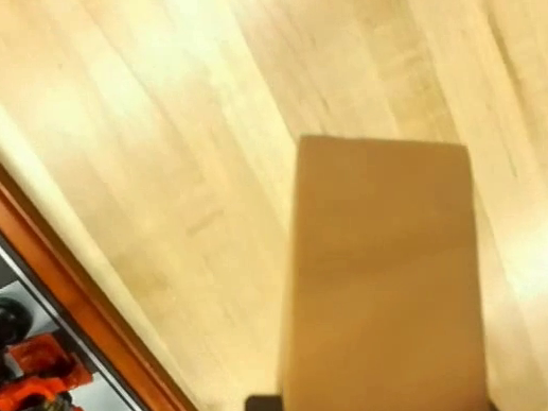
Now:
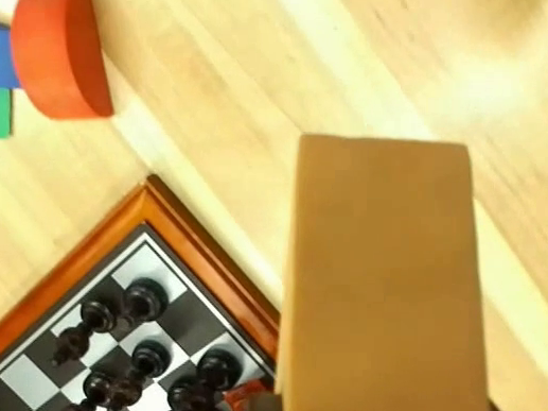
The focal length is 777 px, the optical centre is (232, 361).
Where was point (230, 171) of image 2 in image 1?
[34, 96]
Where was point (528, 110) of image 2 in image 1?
[366, 80]
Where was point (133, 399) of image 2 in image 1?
out of view
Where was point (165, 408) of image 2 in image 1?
out of view
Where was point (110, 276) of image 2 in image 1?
out of view
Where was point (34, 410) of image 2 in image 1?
out of view
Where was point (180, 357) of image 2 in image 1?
out of view
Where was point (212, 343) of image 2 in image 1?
out of view
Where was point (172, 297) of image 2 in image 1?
out of view
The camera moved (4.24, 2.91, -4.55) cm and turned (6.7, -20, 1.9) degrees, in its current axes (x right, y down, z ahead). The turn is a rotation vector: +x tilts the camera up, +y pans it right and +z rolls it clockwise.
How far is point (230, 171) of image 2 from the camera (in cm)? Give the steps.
Match in image 1: (34, 96)
Lens distortion: small
Without the rotation = (34, 96) rotated by (-6.7, 20, -1.9) degrees = (305, 202)
Disparity in x = 305 − 230 = 75 px
Pixels from centre = 305 − 232 = 73 px
Depth = (focal length × move right − pixels from centre × move ahead) ÷ disparity = (777 × 4.24 − 73 × (-4.55)) ÷ 75 = (3294.48 − (-332.15)) ÷ 75 = 3626.63 ÷ 75 = 48.4 cm
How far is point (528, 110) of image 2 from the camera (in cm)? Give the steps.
Match in image 1: (366, 80)
Lens distortion: small
Without the rotation = (366, 80) rotated by (-6.7, 20, -1.9) degrees = (656, 141)
Disparity in x = 656 − 528 = 128 px
Pixels from centre = 656 − 232 = 424 px
Depth = (focal length × move right − pixels from centre × move ahead) ÷ disparity = (777 × 4.24 − 424 × (-4.55)) ÷ 128 = (3294.48 − (-1929.2)) ÷ 128 = 5223.68 ÷ 128 = 40.8 cm
